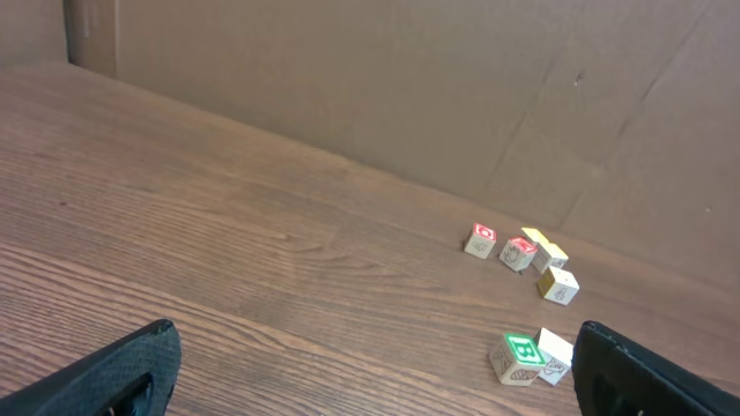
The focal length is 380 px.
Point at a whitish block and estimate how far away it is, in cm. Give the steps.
Pixel: (517, 359)
Endpoints: (498, 377), (533, 342)
Size in pixels = sqrt((533 - 498)^2 + (377 - 342)^2) = 49 px
Actual size: about 4.3 cm
Depth = focal length * actual size / size in pixels = 380 * 4.3 / 49 = 33.3 cm
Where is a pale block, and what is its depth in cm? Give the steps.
Pixel: (517, 253)
Endpoints: (508, 266), (527, 241)
Size in pixels = sqrt((527 - 508)^2 + (266 - 241)^2) = 31 px
Actual size: about 4.0 cm
Depth = focal length * actual size / size in pixels = 380 * 4.0 / 31 = 49.0 cm
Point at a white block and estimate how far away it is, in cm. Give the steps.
Pixel: (559, 287)
Endpoints: (551, 299), (565, 271)
Size in pixels = sqrt((565 - 551)^2 + (299 - 271)^2) = 31 px
Actual size: about 3.9 cm
Depth = focal length * actual size / size in pixels = 380 * 3.9 / 31 = 47.8 cm
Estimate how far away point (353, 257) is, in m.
0.404
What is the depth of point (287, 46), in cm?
56.3
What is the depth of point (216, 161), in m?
0.484
